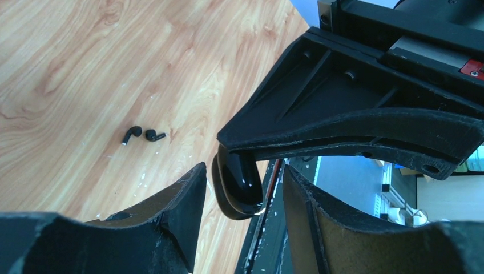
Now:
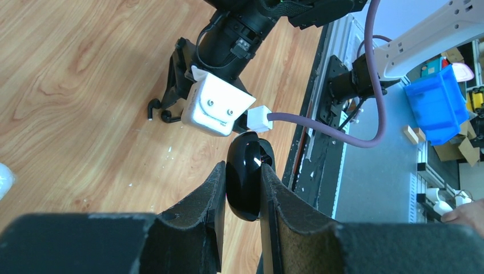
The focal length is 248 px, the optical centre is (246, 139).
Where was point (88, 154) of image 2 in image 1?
[53, 184]
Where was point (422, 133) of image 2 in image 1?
hidden
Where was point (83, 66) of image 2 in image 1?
[53, 87]
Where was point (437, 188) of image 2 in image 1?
[398, 208]
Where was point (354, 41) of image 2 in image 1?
hidden
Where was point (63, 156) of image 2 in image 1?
[22, 186]
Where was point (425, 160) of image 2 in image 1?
[389, 182]
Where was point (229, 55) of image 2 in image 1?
moved
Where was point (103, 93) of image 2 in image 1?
[74, 116]
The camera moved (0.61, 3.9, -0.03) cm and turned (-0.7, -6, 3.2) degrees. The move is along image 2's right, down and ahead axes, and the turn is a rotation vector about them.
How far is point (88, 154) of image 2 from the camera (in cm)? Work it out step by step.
Match in image 1: (53, 184)
Lens distortion: small
With the camera's turn undone = (53, 184) rotated by (0.7, 6, -3.2) degrees = (94, 187)
Shift in y = 187 − 154 = 33 px
Pixels from centre = 187 − 139 = 48 px
Depth = (focal length × move down − pixels from centre × move ahead) ÷ shift = (248 × 3.9 − 48 × (-0.03)) ÷ 33 = (967.2 − (-1.44)) ÷ 33 = 968.64 ÷ 33 = 29.4 cm
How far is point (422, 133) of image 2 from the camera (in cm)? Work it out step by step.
Match in image 1: hidden, so can't triangulate
Depth by eye ≈ 84.5 cm
